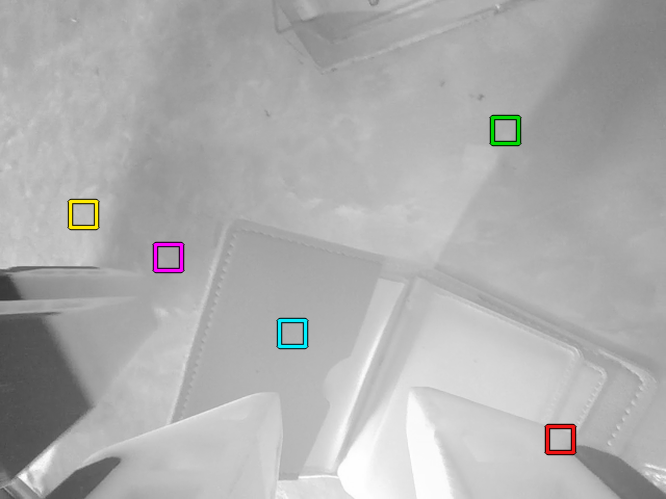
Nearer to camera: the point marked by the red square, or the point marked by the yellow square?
The point marked by the red square.
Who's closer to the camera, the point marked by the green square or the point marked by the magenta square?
The point marked by the green square.
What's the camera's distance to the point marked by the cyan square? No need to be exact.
142 mm.
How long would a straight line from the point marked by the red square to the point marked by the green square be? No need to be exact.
113 mm.
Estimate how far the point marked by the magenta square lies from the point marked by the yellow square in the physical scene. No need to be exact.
112 mm.
